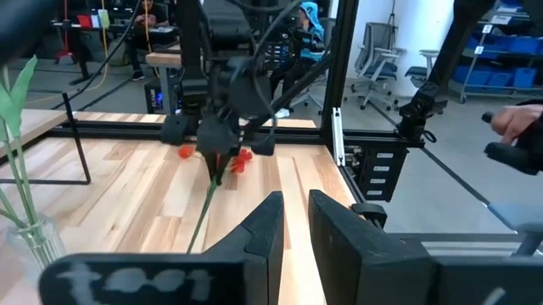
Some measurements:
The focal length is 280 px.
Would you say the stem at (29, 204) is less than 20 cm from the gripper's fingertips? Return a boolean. false
